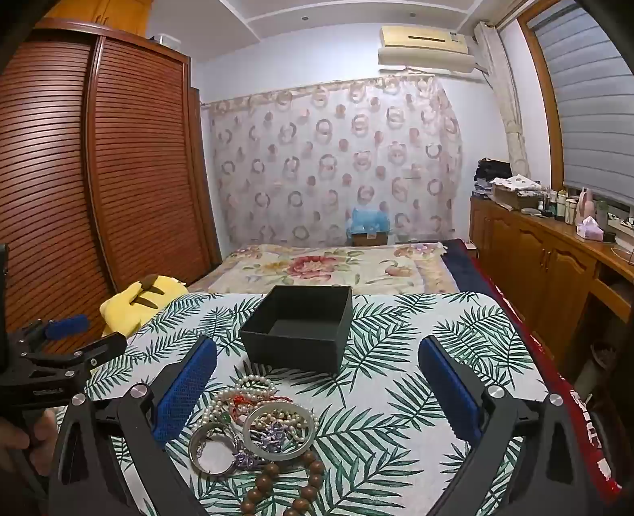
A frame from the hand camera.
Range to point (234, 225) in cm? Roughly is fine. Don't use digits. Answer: Two hundred forty centimetres
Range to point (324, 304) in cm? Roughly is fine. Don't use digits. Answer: Thirty-nine centimetres
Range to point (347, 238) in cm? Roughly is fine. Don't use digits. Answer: Two hundred twenty-four centimetres
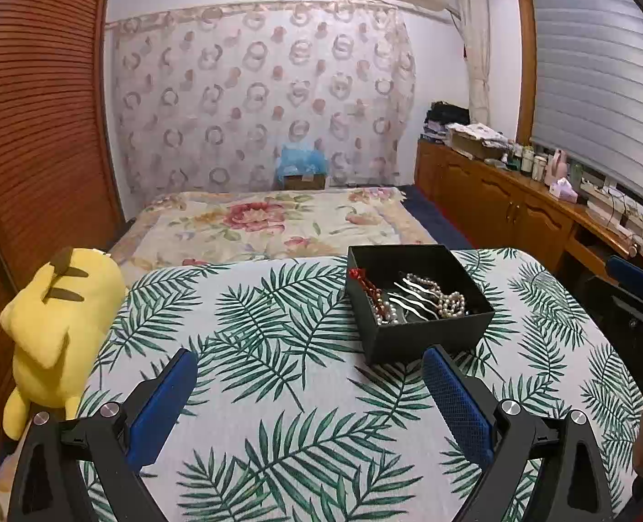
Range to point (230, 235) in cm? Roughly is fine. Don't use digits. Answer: One hundred three centimetres
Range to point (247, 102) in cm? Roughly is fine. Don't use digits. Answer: One hundred seventy-four centimetres
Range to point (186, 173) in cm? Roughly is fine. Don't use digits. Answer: One hundred eighty-nine centimetres
